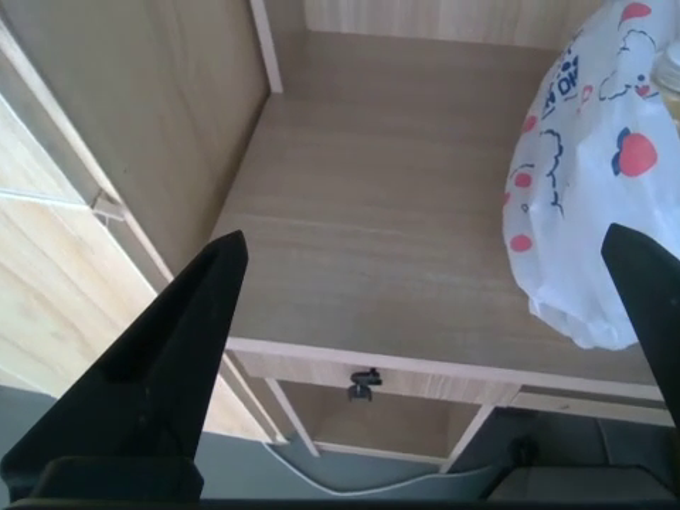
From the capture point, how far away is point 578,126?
300mm

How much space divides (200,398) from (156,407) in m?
0.018

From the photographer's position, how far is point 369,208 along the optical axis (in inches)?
17.96

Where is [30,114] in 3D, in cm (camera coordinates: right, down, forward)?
(-17.6, -8.0, 28.0)

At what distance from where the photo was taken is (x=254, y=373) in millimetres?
503

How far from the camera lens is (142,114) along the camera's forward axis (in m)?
0.361

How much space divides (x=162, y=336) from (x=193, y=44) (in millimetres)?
380

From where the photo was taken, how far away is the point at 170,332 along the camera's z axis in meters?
0.095

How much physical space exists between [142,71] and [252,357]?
0.266 meters

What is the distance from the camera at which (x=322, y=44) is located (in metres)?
0.618

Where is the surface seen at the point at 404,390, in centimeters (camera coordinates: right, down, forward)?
(6.7, 14.1, 47.5)

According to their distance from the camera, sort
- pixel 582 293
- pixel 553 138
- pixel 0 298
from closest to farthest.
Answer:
pixel 582 293 → pixel 553 138 → pixel 0 298

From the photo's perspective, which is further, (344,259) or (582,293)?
(344,259)

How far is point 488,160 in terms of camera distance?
48.7cm

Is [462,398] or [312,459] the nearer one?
[462,398]

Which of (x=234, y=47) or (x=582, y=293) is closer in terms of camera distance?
(x=582, y=293)

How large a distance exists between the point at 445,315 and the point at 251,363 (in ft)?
0.679

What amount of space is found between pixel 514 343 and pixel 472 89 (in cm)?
33.2

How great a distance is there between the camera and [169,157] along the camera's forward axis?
40.3cm

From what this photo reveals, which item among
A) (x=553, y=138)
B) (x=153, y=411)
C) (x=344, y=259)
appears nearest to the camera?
(x=153, y=411)

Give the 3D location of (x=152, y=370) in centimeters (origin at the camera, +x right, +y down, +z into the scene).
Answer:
(-3.4, 2.1, 8.6)

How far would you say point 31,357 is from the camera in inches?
28.73

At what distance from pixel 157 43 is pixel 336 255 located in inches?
8.63
